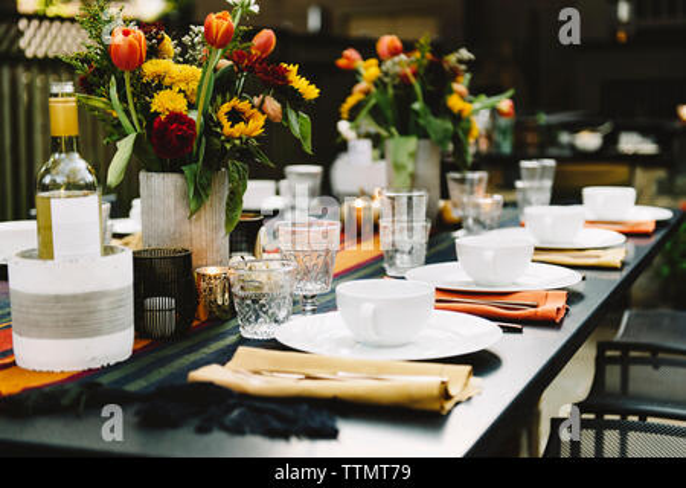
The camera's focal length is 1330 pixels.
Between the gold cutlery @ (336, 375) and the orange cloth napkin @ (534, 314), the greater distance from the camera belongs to the orange cloth napkin.
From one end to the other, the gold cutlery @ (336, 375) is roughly 0.24 metres.
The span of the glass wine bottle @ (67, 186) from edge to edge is 0.07 metres.
